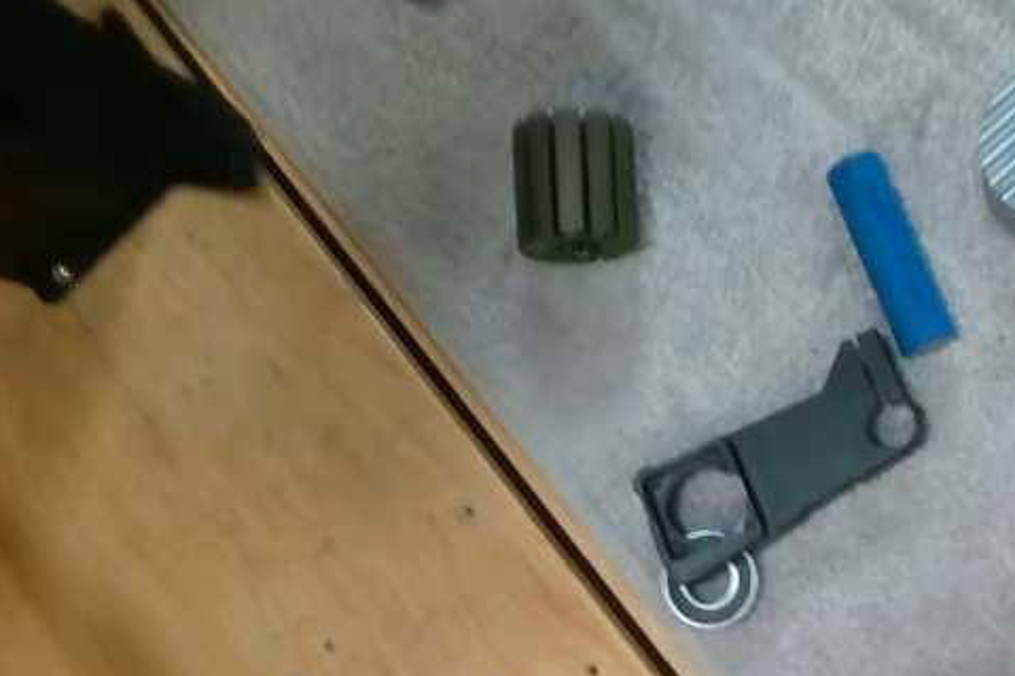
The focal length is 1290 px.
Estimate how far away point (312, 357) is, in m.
0.471
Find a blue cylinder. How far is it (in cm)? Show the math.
Position in the image: (882, 232)
Opposite edges: (849, 157), (932, 347)
Span in the image = sqrt((932 - 849)^2 + (347 - 157)^2) = 207 px
Actual span ≈ 6.6 cm
Distance from the camera = focal length * actual span / span in the image = 1290 * 6.6 / 207 = 41.1 cm
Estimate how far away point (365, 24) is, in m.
0.481
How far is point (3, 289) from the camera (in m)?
0.517
